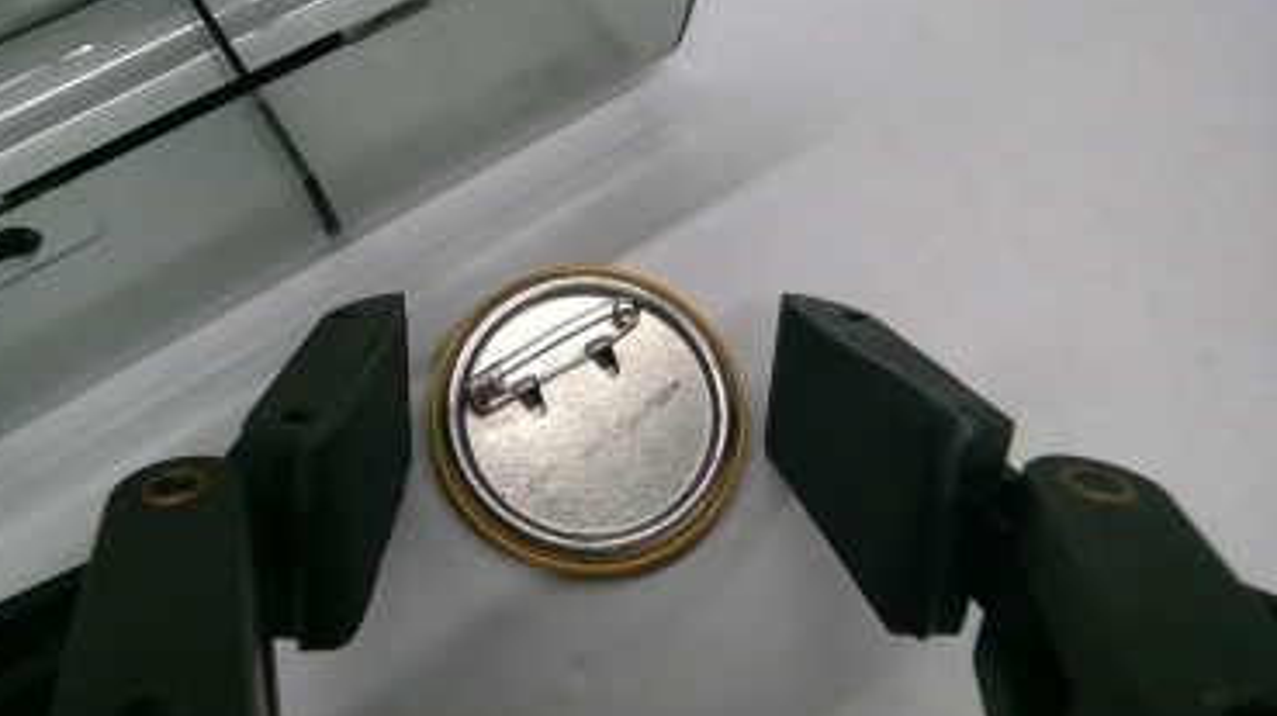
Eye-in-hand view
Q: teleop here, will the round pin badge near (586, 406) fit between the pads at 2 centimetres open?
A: no
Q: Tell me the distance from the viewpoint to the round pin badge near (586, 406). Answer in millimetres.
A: 106 millimetres from the camera.
